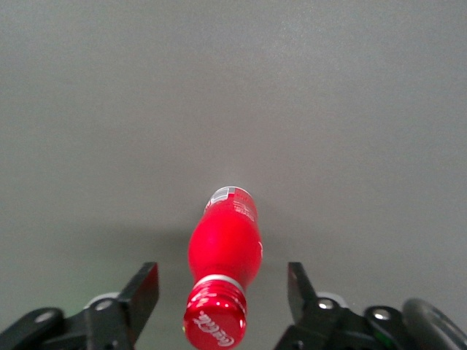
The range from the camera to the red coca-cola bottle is sixteen centimetres.
